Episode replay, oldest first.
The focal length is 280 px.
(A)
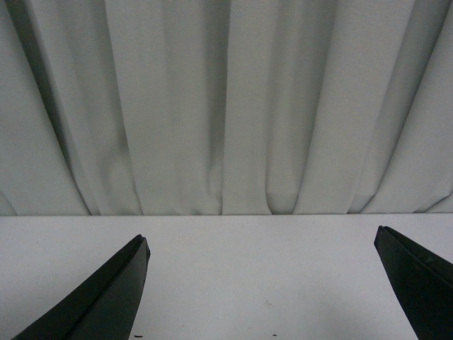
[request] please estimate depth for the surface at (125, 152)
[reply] 42.6 cm
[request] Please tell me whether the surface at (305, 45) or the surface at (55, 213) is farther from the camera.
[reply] the surface at (55, 213)
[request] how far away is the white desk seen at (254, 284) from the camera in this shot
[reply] 38.5 cm
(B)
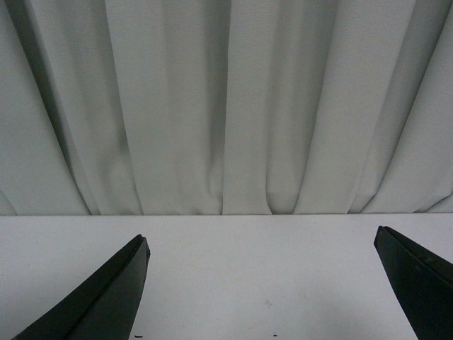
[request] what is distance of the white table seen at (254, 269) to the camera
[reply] 40.6 cm
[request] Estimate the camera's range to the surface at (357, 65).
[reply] 32.2 cm
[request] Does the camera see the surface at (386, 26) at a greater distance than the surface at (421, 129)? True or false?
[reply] false
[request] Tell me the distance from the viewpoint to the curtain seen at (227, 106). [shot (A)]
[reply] 36.1 cm
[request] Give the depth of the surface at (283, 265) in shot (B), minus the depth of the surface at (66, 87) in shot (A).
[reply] 6.0 cm
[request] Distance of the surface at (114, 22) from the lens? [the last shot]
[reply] 30.5 cm
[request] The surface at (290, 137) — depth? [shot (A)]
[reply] 40.5 cm
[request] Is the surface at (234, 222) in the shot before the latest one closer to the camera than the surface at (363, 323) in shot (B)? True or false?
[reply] false
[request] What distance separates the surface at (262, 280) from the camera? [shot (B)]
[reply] 38.9 cm
